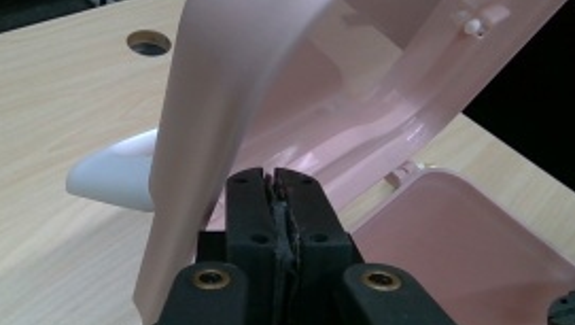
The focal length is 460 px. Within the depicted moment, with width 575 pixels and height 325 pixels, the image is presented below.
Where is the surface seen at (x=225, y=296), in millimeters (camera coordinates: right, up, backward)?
(-9, -20, -66)

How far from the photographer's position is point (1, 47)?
1.429 ft

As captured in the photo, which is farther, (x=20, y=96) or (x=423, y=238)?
(x=20, y=96)

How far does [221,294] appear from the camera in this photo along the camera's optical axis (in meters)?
0.07

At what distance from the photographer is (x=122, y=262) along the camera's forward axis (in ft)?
1.06

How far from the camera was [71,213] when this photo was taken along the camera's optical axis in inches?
13.27

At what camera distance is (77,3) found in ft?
5.21

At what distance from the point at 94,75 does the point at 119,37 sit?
74 millimetres

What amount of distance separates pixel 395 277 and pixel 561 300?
0.732 ft

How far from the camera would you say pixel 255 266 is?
8.0 cm

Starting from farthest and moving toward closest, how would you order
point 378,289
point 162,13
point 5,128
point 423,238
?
point 162,13 → point 5,128 → point 423,238 → point 378,289

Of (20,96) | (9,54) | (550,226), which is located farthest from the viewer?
(550,226)

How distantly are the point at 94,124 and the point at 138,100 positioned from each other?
0.179ft

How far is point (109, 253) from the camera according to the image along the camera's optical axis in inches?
12.78

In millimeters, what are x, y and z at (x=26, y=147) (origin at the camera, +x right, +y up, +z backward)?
(-220, 13, -365)

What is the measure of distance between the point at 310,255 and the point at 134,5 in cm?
54.7

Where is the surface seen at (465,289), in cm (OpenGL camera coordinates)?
(11.8, -8.6, -32.1)

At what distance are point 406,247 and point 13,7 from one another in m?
1.63

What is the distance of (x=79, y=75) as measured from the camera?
44.1 centimetres

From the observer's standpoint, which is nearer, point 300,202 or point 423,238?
point 300,202

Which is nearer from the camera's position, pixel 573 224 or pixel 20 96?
pixel 20 96

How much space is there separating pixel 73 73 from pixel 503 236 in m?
0.40

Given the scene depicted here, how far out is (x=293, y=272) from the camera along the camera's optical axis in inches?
3.21
